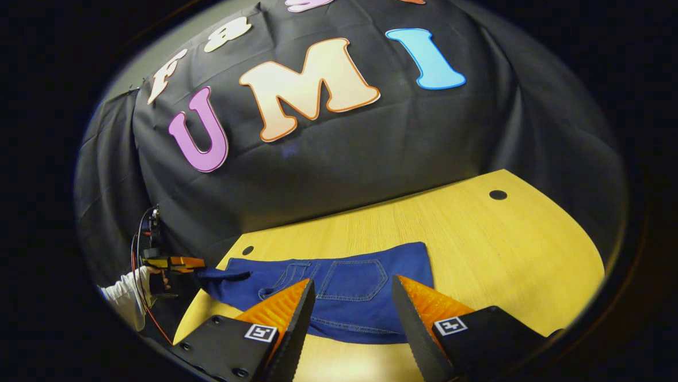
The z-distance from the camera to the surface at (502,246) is 240 mm.
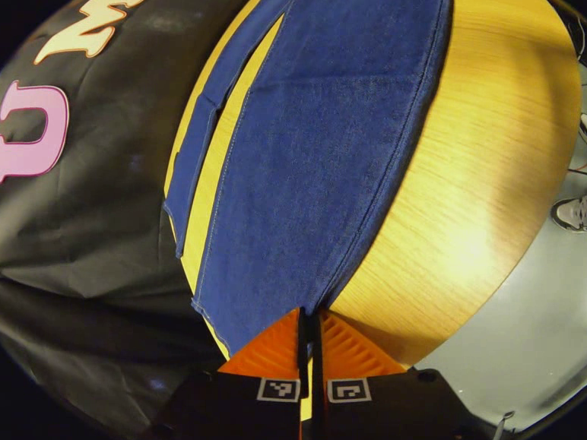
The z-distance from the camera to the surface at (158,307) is 729 mm.
